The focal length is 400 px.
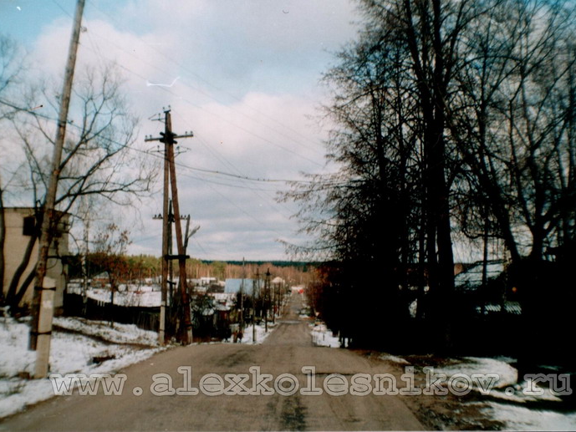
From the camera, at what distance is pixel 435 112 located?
11104 mm

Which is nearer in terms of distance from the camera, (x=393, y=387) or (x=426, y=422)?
(x=426, y=422)

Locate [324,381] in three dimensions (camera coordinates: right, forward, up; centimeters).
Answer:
(71, 782, -322)

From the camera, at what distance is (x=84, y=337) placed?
51.2ft

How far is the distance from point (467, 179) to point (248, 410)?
6.47 m

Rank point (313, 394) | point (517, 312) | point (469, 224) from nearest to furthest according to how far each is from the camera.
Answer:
point (313, 394)
point (469, 224)
point (517, 312)

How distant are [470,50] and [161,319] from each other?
13.7m

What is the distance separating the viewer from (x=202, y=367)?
9.22 metres

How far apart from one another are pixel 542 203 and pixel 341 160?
7612mm

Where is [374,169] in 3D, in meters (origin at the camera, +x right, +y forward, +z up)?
(2.93, 13.62, 1.58)

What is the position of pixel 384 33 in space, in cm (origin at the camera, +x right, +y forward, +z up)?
(262, 1095, 496)

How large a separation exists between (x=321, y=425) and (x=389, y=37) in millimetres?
9433

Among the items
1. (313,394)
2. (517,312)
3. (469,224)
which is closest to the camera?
(313,394)

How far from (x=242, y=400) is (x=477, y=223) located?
6236 millimetres

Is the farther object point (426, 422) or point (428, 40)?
point (428, 40)

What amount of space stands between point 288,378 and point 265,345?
292 inches

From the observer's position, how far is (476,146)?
7.96m

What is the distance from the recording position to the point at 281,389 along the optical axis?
710cm

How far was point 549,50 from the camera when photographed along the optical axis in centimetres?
762

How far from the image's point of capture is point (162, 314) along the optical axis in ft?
51.8

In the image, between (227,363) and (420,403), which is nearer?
(420,403)

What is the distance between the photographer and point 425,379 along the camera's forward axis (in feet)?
27.0

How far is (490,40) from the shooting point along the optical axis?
8388 mm
